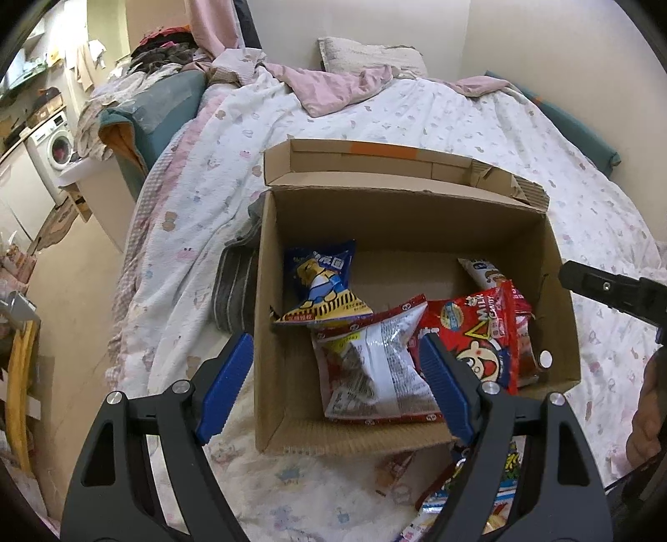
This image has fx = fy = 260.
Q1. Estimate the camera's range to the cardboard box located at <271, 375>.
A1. About 6.4 inches.

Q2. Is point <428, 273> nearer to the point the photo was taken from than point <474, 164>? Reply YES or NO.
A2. YES

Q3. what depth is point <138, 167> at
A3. The depth is 11.6 inches.

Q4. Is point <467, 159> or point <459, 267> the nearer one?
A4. It's point <459, 267>.

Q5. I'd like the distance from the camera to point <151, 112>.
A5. Depth: 10.9 inches.

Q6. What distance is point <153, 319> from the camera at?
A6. Approximately 9.5 inches.

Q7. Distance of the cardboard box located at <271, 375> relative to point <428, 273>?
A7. The distance is about 7.8 inches.

